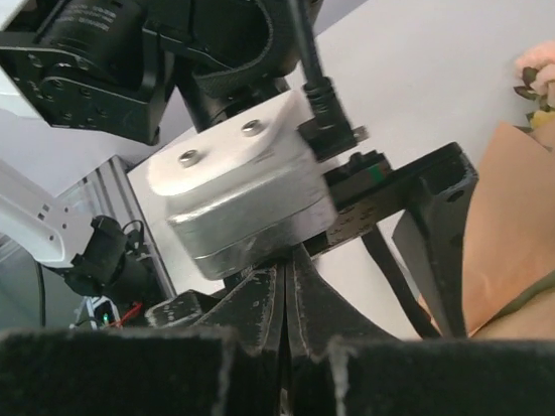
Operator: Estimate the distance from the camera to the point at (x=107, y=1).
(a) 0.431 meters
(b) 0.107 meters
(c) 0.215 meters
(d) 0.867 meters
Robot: (c) 0.215 meters
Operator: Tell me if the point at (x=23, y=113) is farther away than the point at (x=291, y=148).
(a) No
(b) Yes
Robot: (b) Yes
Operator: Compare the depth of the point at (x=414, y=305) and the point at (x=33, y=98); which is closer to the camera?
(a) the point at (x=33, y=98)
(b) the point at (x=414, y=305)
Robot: (a) the point at (x=33, y=98)
